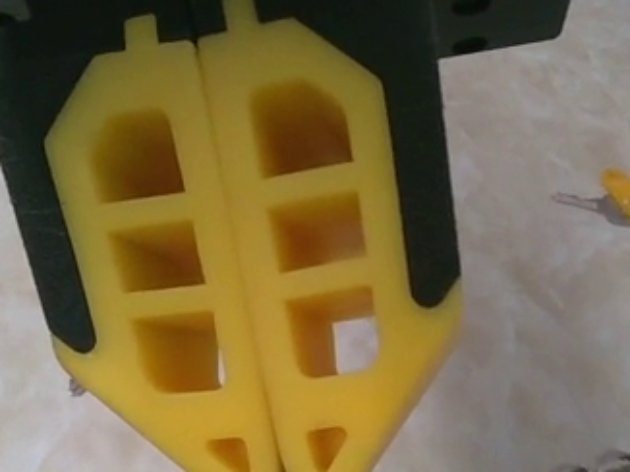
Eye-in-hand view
1. How far is the spot at x=499, y=258 from where the picture was taken, in metres? Leave out the unit.
0.416
2. Is the spot at x=551, y=221 set back farther from the camera than the spot at x=203, y=175?
Yes
3. What's the camera depth reading for the spot at x=298, y=256, in metres? Leave out the unit.
0.093
4. I need to know if the spot at x=348, y=223 is closer than 0.2 metres to the camera.
Yes
